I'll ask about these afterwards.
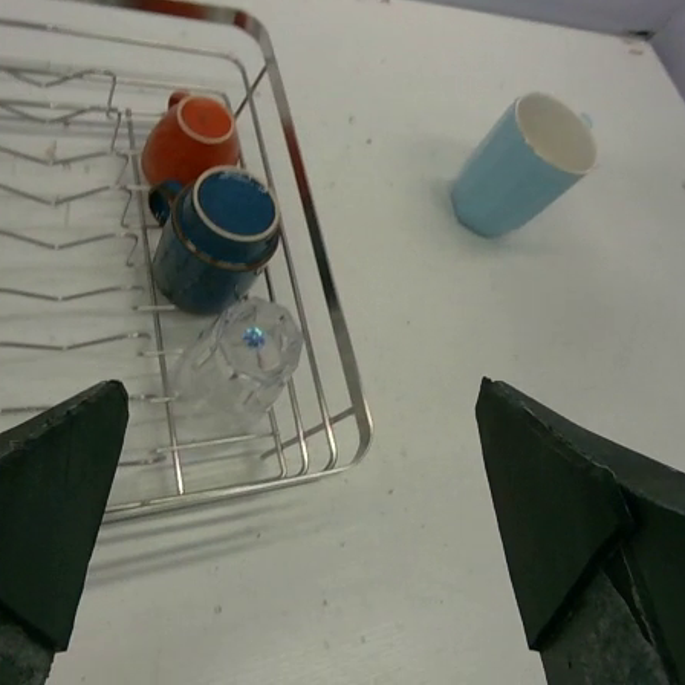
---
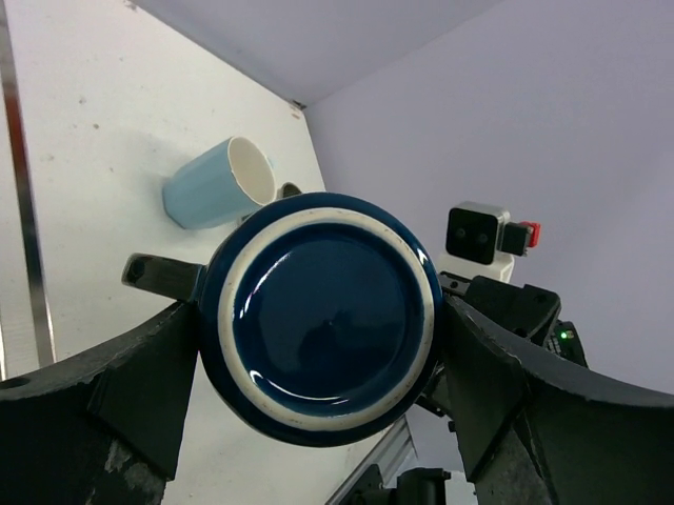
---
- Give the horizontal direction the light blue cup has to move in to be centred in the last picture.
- right
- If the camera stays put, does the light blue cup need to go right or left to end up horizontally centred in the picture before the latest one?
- left
